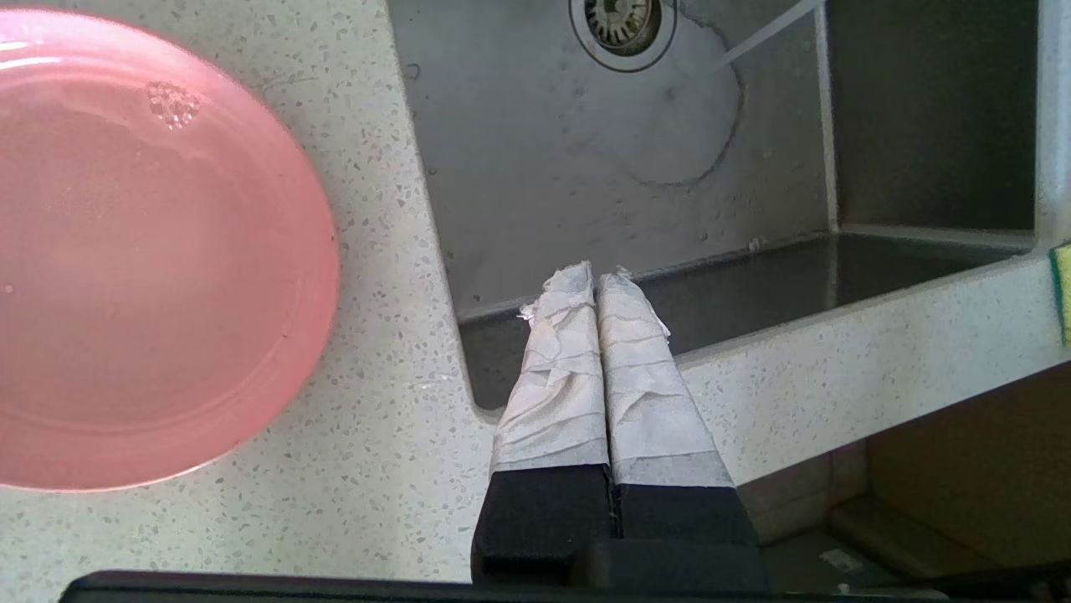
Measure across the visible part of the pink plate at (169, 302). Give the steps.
True size ~ 18.5 cm
Edges: (169, 43), (169, 476)
Apparent size = 476 - 43 = 433 px
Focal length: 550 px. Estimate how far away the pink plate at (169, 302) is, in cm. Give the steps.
Depth = focal length * true size / apparent size = 550 * 18.5 / 433 = 23.5 cm
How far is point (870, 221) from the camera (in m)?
0.59
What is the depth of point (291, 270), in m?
0.26
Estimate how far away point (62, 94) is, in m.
0.23
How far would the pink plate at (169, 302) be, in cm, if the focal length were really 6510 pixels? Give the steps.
Depth = focal length * true size / apparent size = 6510 * 18.5 / 433 = 278.1 cm
